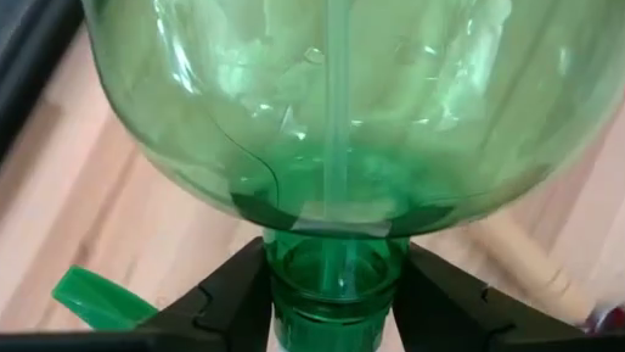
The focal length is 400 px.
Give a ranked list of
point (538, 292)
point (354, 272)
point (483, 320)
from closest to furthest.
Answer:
1. point (483, 320)
2. point (354, 272)
3. point (538, 292)

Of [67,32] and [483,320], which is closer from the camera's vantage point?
[483,320]

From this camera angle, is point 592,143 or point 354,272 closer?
point 354,272

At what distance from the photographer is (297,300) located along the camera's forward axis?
0.09 m

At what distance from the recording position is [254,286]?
78mm

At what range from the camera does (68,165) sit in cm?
20.6

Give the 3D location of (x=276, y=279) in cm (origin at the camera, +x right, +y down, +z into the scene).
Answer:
(-0.8, 2.3, 8.8)

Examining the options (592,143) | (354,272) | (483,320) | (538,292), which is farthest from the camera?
(592,143)

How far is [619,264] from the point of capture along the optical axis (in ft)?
0.63

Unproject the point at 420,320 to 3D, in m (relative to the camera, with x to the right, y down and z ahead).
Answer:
(0.022, 0.030, 0.082)

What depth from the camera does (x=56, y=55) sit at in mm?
212

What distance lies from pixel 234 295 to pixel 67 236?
0.17 metres

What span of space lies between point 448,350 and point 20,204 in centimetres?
22.6

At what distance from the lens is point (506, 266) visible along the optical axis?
0.18m

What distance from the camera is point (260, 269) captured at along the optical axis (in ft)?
0.28

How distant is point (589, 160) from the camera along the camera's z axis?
20.0 centimetres

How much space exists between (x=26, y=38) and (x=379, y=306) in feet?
0.75

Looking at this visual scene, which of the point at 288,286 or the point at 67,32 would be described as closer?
the point at 288,286

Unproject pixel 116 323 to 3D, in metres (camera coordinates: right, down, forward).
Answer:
(-0.050, 0.037, 0.096)

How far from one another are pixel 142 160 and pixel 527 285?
0.20 m

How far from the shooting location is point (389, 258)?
0.09 meters

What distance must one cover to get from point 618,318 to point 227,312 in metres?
0.20
